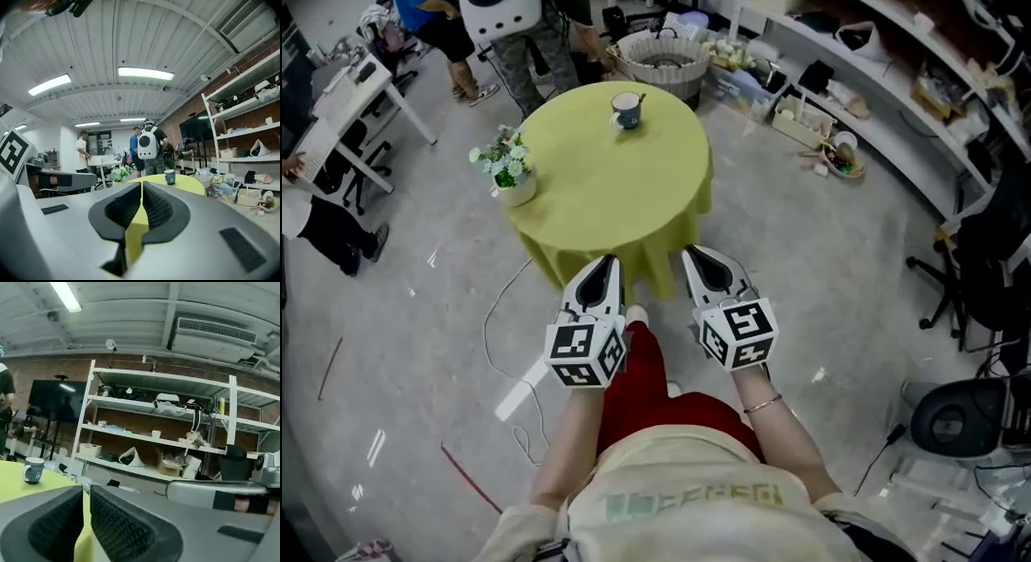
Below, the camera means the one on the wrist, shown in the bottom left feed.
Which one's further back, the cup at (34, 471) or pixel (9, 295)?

My answer is pixel (9, 295).

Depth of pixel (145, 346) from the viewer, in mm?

Maybe 2952 millimetres.

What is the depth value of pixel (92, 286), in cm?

Close to 166.2 centimetres.

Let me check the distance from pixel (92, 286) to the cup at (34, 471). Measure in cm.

approx 262.2 centimetres

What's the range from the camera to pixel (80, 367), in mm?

Approximately 2980 millimetres.

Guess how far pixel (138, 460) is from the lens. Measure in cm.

It's about 216.6 centimetres away.

